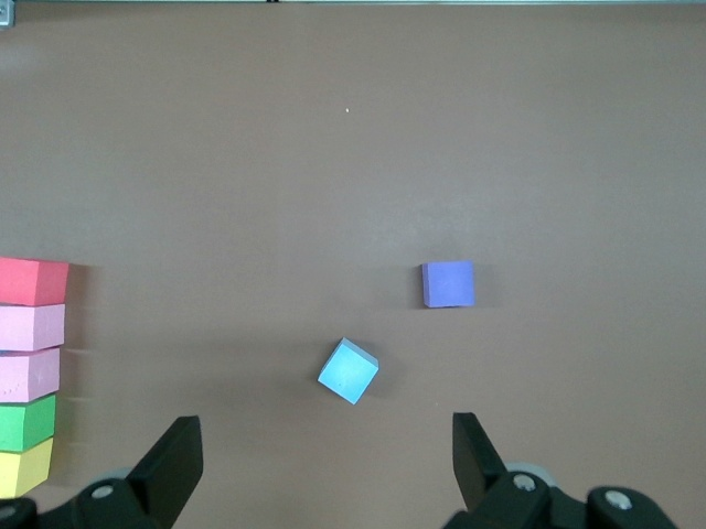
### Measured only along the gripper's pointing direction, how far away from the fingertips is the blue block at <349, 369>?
Approx. 0.39 m.

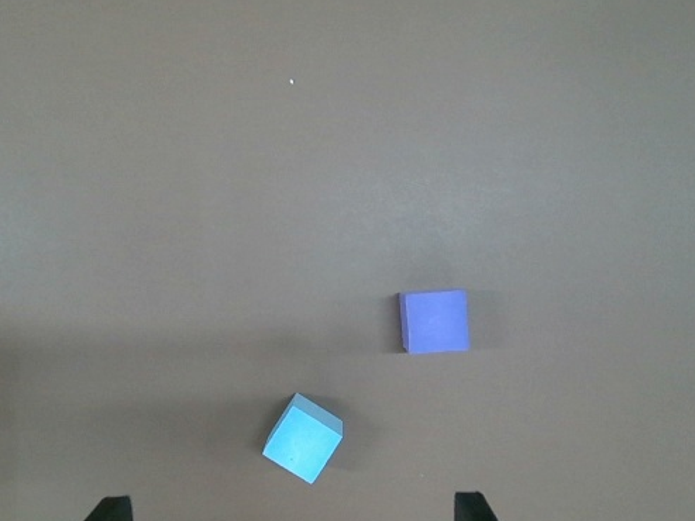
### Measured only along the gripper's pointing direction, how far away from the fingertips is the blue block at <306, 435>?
Approx. 0.37 m.

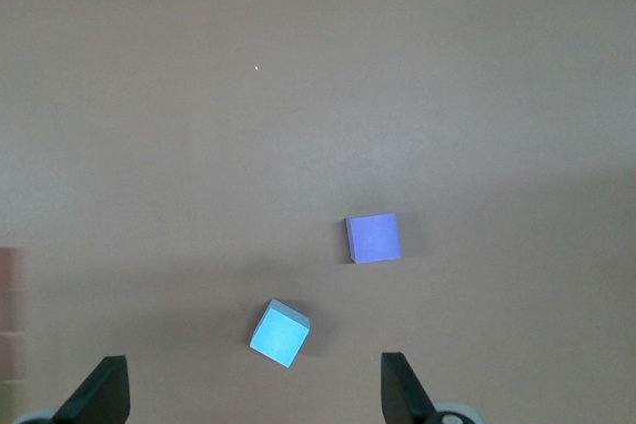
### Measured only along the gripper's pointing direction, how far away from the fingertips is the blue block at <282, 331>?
Approx. 0.39 m.

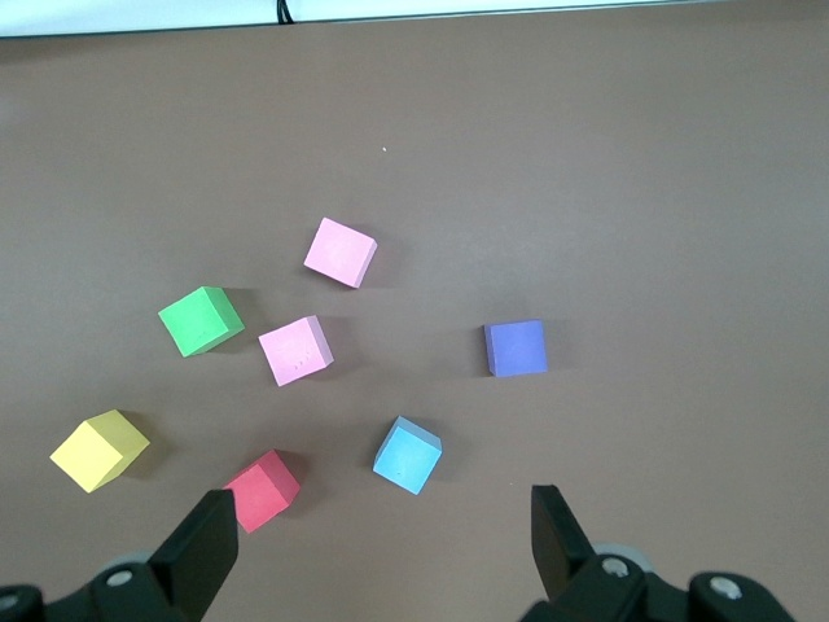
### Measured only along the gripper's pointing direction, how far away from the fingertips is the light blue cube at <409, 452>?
Approx. 0.40 m.

